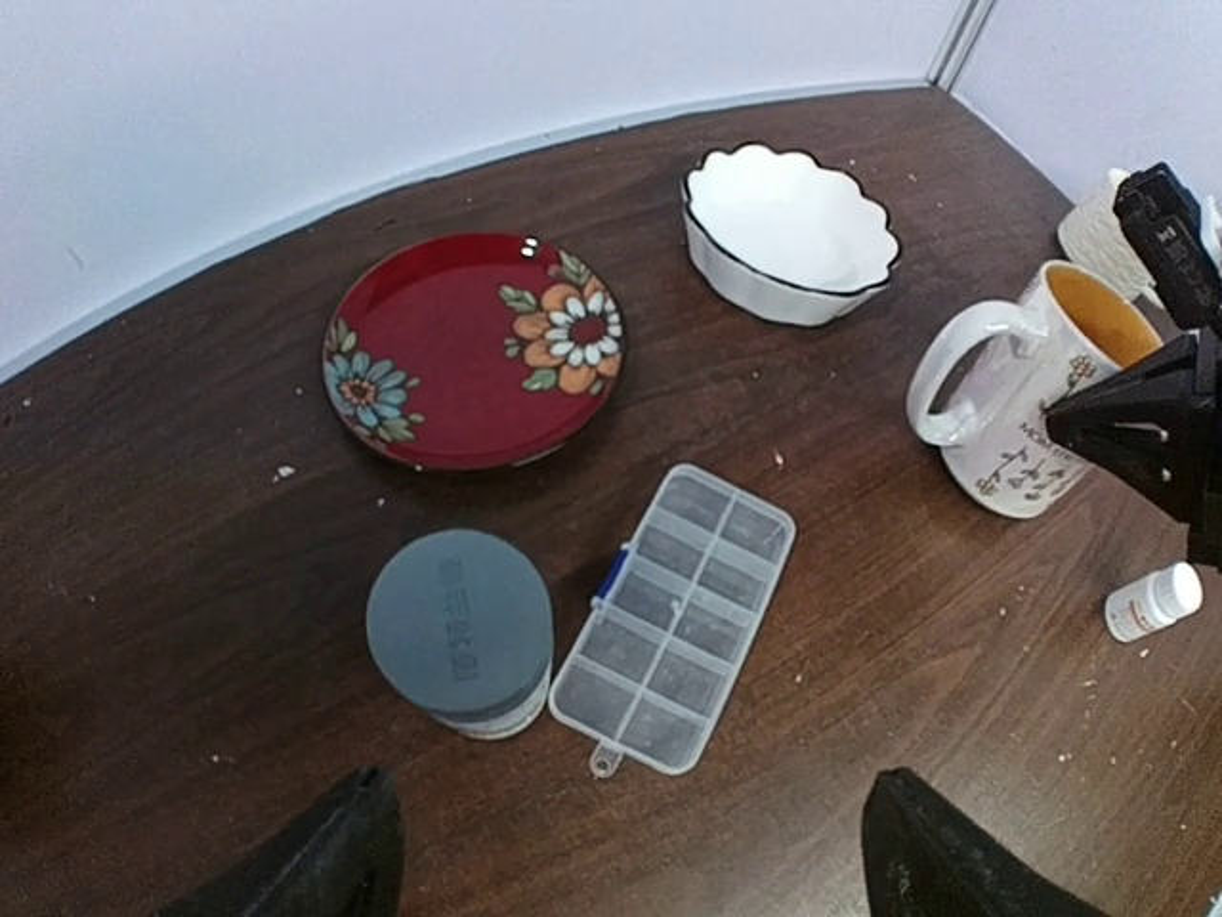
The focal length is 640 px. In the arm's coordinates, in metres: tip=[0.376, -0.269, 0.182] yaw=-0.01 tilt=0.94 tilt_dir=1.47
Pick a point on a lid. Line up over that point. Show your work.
Lid: pixel (461, 606)
Where the gripper would land: (585, 805)
Error right in the image ≈ -0.041 m
Error up in the image ≈ 0.051 m
Image right, in the arm's axes = (cos(yaw), sin(yaw)) = (cos(-0.01), sin(-0.01)) = (1.000, -0.010)
Image up, in the arm's axes = (-sin(yaw), cos(yaw)) = (0.010, 1.000)
Move = error right · image right + error up · image up = -0.041 · (1.000, -0.010) + 0.051 · (0.010, 1.000) = (-0.040, 0.051) m
New position = tip + move = (0.376, -0.269) + (-0.040, 0.051) = (0.336, -0.218) m
Length of the move = √((-0.040)² + 0.051²) = 0.065 m
Already lined up (within 0.02 m)? 0.065 ≥ 0.02, so no
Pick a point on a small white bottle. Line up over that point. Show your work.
Small white bottle: pixel (1165, 597)
Where the gripper would land: (585, 805)
Error right in the image ≈ 0.310 m
Error up in the image ≈ 0.074 m
Image right, in the arm's axes = (cos(yaw), sin(yaw)) = (cos(-0.01), sin(-0.01)) = (1.000, -0.010)
Image up, in the arm's axes = (-sin(yaw), cos(yaw)) = (0.010, 1.000)
Move = error right · image right + error up · image up = 0.310 · (1.000, -0.010) + 0.074 · (0.010, 1.000) = (0.311, 0.071) m
New position = tip + move = (0.376, -0.269) + (0.311, 0.071) = (0.687, -0.198) m
Length of the move = √(0.311² + 0.071²) = 0.319 m
Already lined up (within 0.02 m)? 0.319 ≥ 0.02, so no
